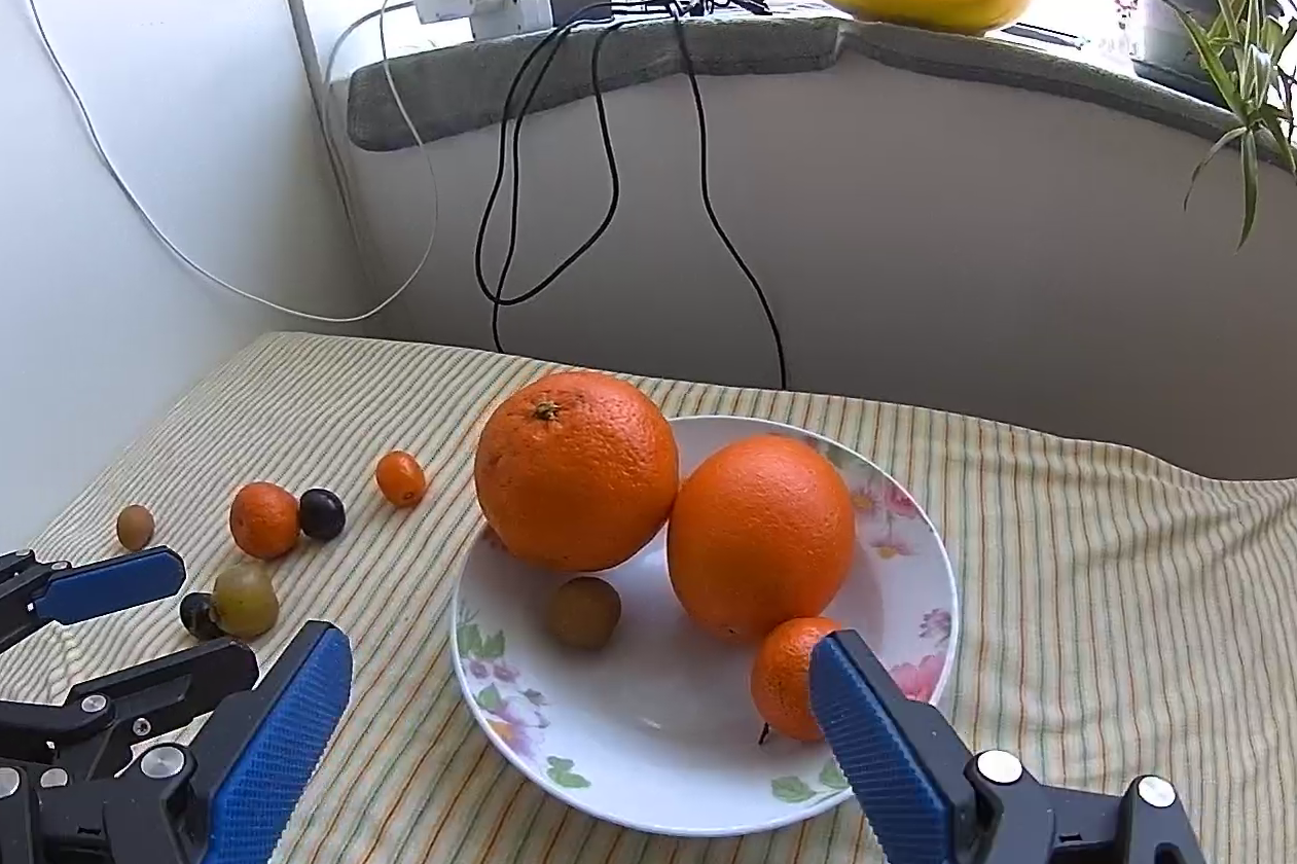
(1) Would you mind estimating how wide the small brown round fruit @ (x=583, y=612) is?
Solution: 2.5 cm
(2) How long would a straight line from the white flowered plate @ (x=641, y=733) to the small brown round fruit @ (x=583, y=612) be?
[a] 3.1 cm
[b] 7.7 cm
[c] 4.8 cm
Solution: c
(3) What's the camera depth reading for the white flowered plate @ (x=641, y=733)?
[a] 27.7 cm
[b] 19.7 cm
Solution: b
